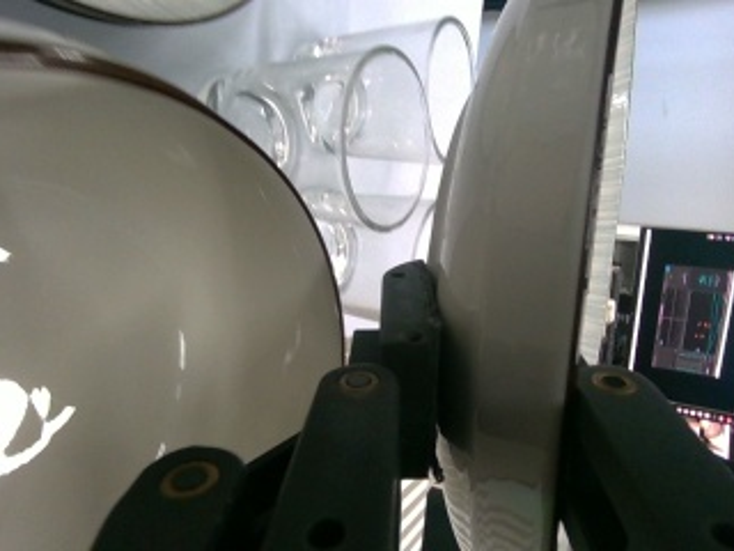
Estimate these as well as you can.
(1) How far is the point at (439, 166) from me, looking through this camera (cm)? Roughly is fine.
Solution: About 46 centimeters
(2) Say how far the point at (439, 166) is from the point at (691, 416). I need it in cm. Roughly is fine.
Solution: About 157 centimeters
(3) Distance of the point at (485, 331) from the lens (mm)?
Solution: About 70 millimeters
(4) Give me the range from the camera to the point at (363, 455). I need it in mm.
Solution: About 58 millimeters
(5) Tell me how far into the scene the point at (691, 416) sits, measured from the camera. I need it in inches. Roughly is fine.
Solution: About 61 inches
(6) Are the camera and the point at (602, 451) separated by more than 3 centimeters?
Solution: Yep
